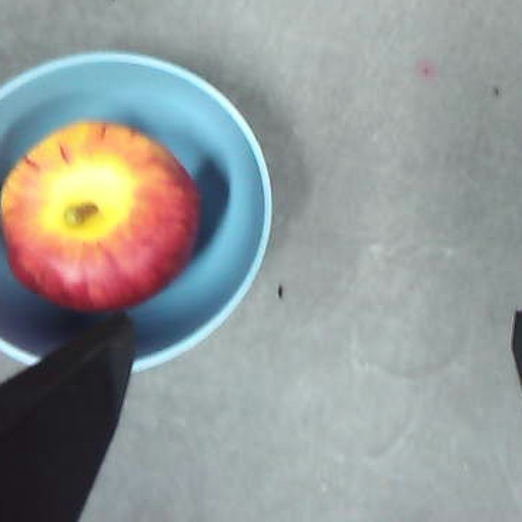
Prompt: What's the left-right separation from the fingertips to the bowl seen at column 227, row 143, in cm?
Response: left 4.1 cm

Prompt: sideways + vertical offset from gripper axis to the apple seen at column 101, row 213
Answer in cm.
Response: left 7.9 cm and down 2.2 cm

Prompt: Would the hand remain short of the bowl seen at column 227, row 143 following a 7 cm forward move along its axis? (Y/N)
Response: Y

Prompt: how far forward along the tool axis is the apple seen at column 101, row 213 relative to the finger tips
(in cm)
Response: 10.4 cm

